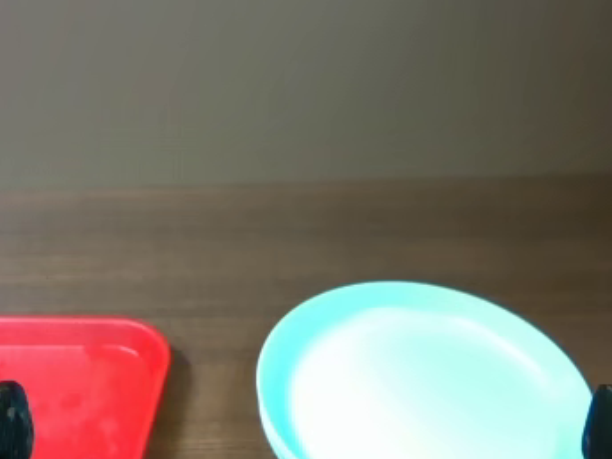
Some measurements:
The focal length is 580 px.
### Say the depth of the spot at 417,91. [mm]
Roughly 595 mm from the viewpoint.

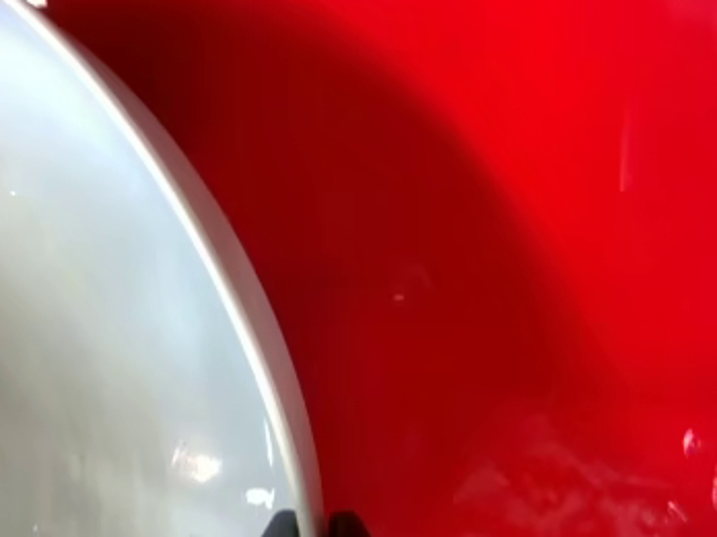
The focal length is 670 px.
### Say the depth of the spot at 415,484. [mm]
Roughly 124 mm from the viewpoint.

